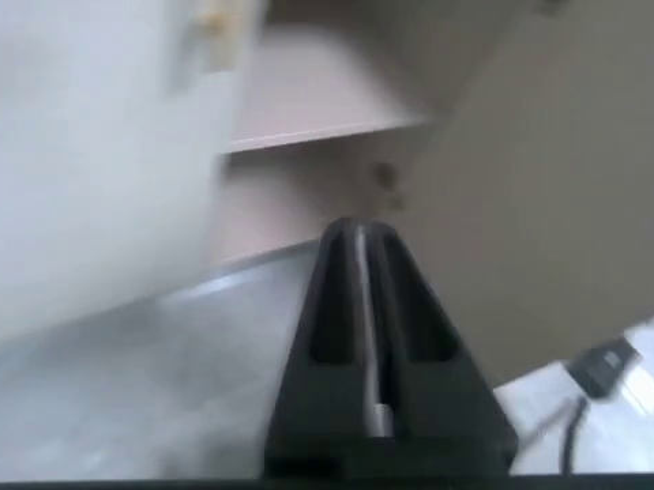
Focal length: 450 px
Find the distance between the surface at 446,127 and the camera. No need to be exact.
The surface at 446,127 sits about 0.67 meters away.
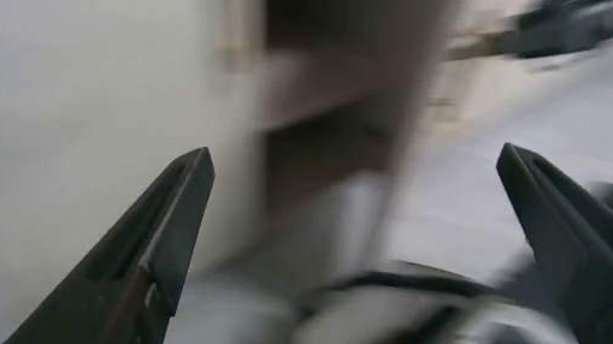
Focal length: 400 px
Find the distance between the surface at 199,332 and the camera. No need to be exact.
The surface at 199,332 sits about 0.80 meters away.
